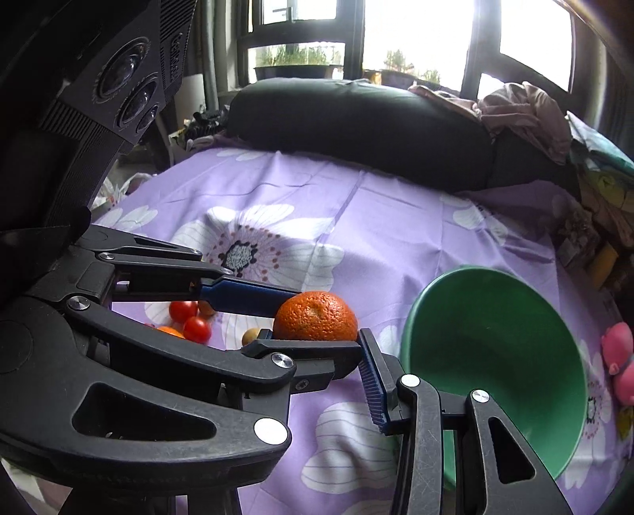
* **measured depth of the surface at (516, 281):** 181 mm
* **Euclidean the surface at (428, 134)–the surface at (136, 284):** 587 mm
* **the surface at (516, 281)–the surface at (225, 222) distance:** 352 mm
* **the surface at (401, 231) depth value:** 347 mm
